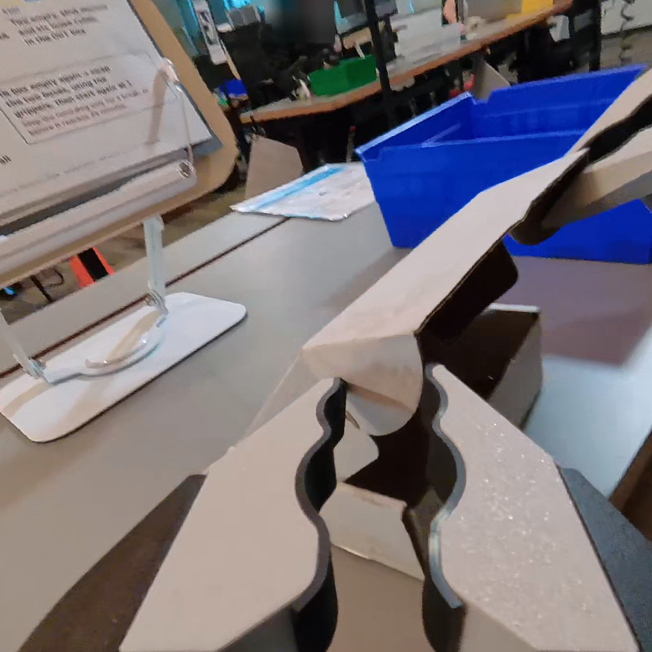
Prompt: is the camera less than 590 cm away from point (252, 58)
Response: Yes

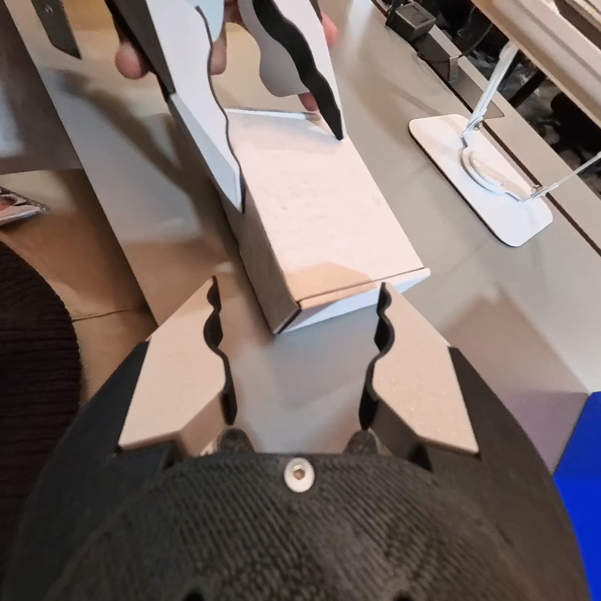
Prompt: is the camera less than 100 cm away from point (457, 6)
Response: No

